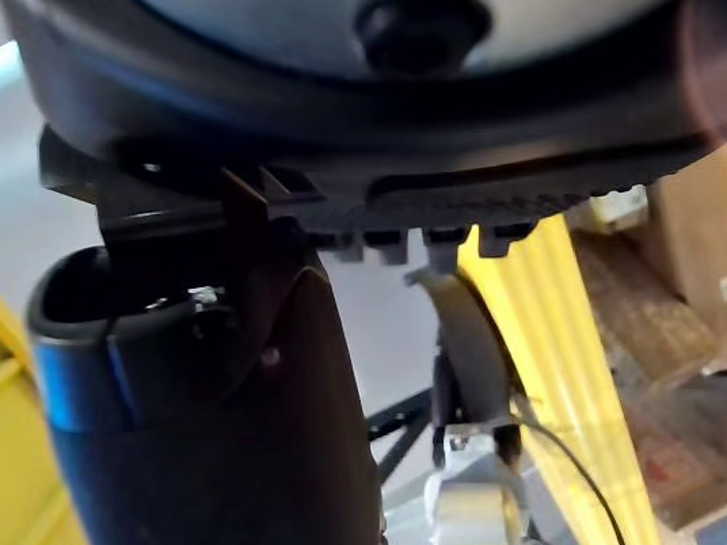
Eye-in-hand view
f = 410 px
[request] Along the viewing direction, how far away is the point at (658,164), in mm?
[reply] roughly 60 millimeters
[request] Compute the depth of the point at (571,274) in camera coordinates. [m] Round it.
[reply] roughly 0.24 meters
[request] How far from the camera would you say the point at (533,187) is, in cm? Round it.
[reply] roughly 7 centimeters
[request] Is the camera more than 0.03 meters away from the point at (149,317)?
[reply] yes
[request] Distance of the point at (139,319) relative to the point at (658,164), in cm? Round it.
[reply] roughly 7 centimeters
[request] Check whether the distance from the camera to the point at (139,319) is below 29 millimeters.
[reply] no
